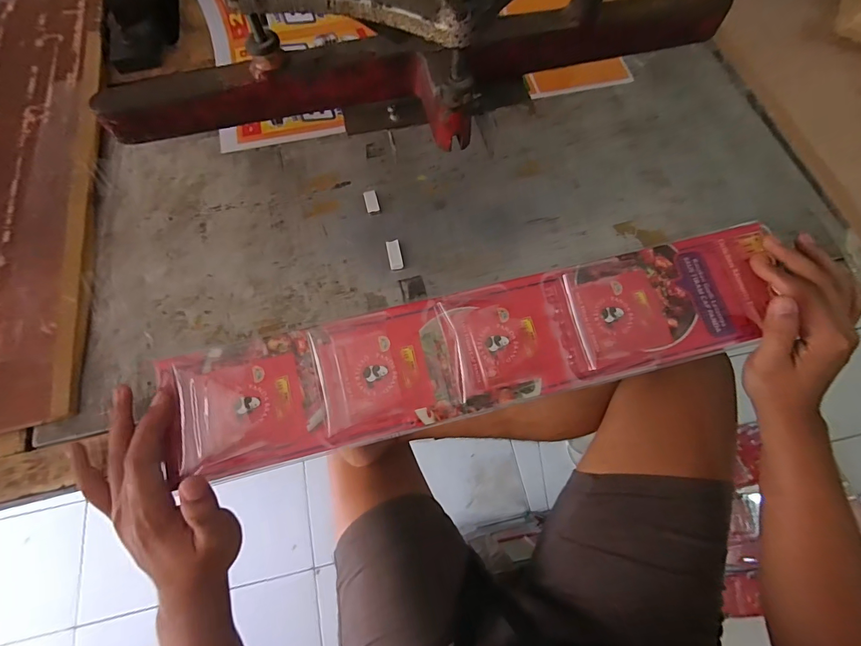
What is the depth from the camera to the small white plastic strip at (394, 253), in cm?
37.9
